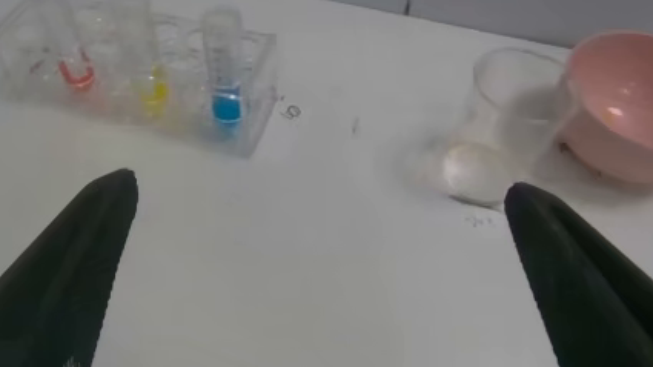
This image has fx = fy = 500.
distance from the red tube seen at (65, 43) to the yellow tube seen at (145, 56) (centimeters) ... 9.7
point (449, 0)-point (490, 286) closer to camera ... point (490, 286)
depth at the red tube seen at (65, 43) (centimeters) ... 44.3
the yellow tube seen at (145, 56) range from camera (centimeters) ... 41.0
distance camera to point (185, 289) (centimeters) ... 36.2
